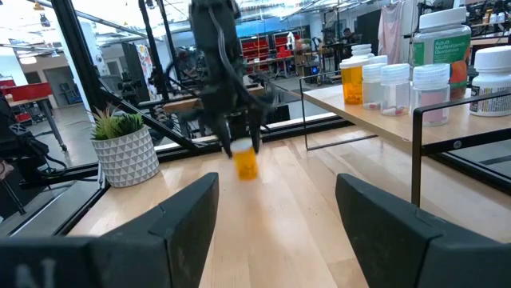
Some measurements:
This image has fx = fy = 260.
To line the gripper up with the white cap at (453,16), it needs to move 9.5 inches to the right.
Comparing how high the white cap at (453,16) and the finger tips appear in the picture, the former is higher.
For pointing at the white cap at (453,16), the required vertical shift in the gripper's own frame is up.
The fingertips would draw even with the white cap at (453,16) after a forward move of 10.6 inches.
